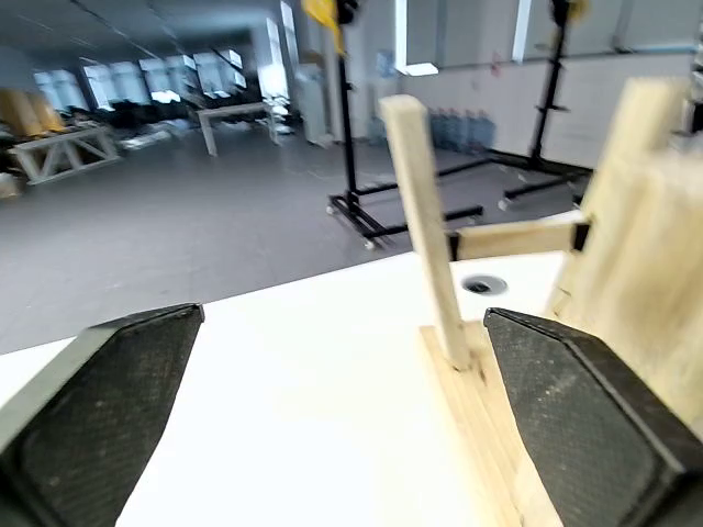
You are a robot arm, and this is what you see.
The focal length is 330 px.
Operator: What's the depth of the surface at x=348, y=505 in this frame in millimetres? Format: JSON
Robot: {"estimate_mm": 229}
Operator: Say the depth of the surface at x=386, y=501. (Unit: millimetres) Format: JSON
Robot: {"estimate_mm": 228}
Operator: Tell me the distance from the viewpoint to the surface at x=108, y=507. (Unit: millimetres) Format: JSON
Robot: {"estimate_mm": 64}
Operator: Work out how far the surface at x=510, y=349 is from the camera's viewpoint. (Unit: millimetres) Format: JSON
Robot: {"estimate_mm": 87}
